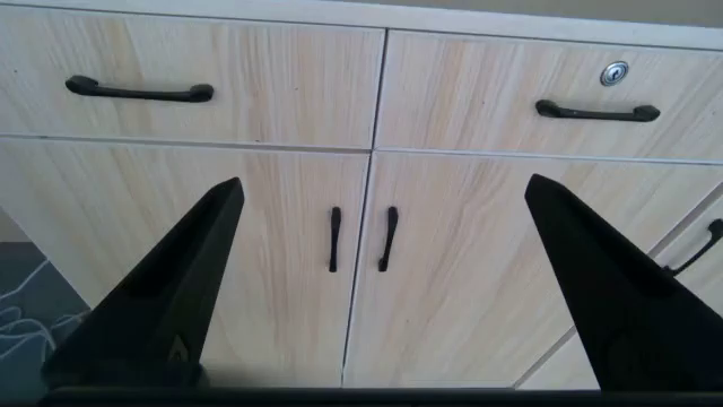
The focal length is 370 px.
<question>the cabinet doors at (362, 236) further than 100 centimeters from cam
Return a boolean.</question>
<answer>false</answer>
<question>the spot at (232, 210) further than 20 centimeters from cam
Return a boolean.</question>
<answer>false</answer>
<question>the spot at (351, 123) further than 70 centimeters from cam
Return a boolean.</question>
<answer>false</answer>
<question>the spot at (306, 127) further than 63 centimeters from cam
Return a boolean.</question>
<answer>false</answer>
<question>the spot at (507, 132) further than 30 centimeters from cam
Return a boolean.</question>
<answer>true</answer>
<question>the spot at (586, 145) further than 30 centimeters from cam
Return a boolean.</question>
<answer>true</answer>
